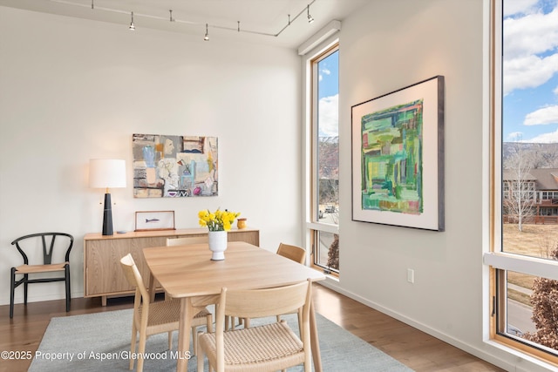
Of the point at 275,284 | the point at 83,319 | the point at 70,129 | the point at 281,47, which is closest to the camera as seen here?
the point at 275,284

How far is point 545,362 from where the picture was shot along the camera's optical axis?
2.43m

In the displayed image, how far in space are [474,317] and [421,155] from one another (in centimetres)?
128

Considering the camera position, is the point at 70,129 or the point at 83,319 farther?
the point at 70,129

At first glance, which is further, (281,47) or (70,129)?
(281,47)

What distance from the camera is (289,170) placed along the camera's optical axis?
535cm

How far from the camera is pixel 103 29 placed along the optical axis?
4.44m

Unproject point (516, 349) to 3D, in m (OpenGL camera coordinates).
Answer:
(1.58, -1.09, -2.61)

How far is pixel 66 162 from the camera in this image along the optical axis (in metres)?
4.30

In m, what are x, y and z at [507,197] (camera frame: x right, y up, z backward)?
(1.57, -0.08, -2.70)

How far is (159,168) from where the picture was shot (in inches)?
181

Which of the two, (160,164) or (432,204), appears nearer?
(432,204)

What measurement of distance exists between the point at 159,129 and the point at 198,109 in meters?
0.53

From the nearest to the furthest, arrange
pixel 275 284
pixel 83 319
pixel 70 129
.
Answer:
pixel 275 284 → pixel 83 319 → pixel 70 129

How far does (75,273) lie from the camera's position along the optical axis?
4324 millimetres

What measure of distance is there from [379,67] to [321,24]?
45.2 inches

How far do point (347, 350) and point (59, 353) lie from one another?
211 cm

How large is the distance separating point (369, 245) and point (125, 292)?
254 centimetres

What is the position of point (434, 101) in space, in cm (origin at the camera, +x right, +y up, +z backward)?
(123, 67, -310)

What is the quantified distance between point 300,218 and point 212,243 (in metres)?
2.93

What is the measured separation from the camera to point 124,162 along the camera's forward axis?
13.8 feet

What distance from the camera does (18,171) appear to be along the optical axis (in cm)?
412

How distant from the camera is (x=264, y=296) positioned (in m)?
1.73
